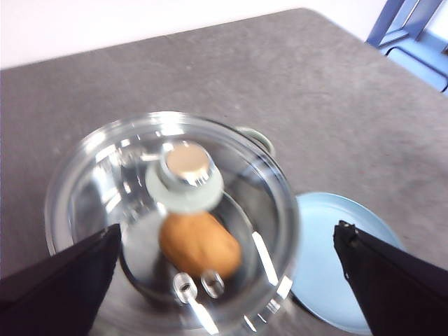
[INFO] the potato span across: 0.064 metres.
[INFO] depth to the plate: 0.427 metres.
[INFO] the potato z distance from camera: 0.327 metres.
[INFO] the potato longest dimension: 0.091 metres.
